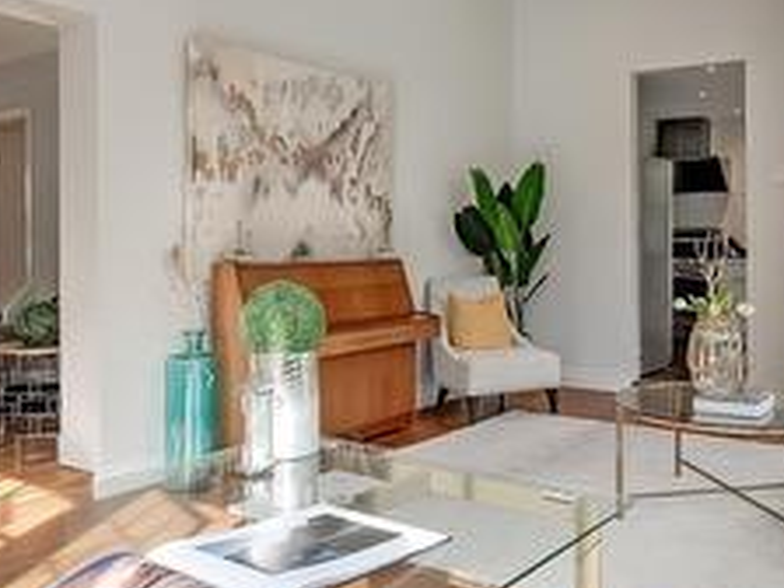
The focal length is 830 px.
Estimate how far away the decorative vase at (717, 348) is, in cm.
337.1
